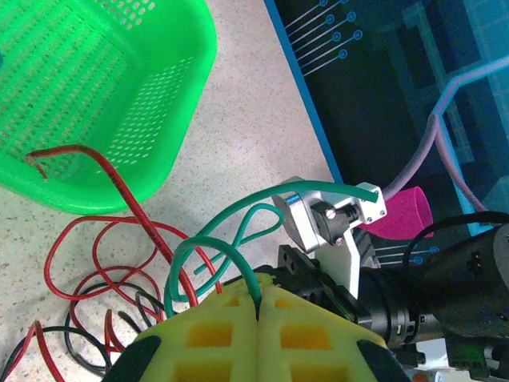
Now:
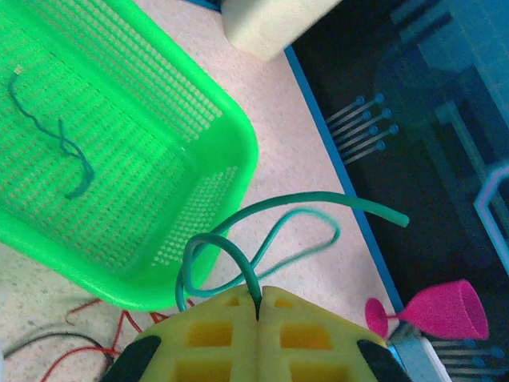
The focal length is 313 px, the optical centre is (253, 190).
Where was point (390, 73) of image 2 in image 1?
out of view
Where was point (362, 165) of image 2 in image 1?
[322, 76]
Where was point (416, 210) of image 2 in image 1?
[373, 123]
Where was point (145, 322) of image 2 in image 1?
[96, 236]
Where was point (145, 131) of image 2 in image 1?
[69, 10]
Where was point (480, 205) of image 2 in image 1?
[436, 115]
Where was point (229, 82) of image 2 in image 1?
out of view
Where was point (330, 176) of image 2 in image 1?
[291, 88]
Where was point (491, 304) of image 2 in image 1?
[435, 209]
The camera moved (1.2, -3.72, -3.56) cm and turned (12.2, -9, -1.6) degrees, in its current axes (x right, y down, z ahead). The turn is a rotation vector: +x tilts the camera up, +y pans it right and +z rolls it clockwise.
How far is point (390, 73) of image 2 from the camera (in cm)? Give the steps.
In image 1: out of view, so can't triangulate
Depth ≈ 63.7 cm
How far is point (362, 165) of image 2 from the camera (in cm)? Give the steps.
In image 1: (322, 76)
Lens distortion: small
With the camera's turn undone = (322, 76) rotated by (-12.2, 9, 1.6) degrees = (373, 146)
Shift in y = 146 - 165 = -19 px
Pixels from centre = 146 - 190 = -44 px
Depth = (focal length × move down - pixels from centre × move ahead) / shift = (313 × (-3.72) - (-44) × (-3.56)) / (-19) = (-1164.36 - 156.64) / (-19) = -1321 / (-19) = 69.5 cm
